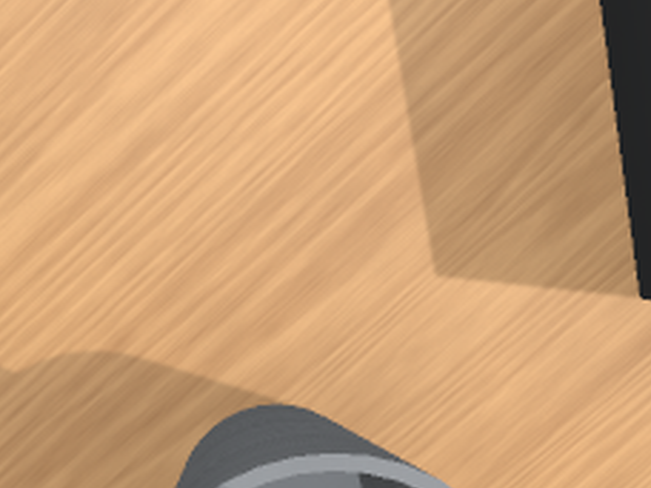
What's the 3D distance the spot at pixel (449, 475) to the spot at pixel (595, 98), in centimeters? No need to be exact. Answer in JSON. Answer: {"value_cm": 10}
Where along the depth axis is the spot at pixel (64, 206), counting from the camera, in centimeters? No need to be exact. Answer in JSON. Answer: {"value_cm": 20}
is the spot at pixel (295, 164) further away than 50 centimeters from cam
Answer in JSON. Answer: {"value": false}
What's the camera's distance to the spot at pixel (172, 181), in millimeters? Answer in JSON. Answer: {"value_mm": 209}
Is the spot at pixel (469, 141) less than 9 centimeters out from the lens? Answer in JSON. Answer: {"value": false}
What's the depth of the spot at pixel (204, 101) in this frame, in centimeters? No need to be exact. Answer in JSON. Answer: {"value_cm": 21}
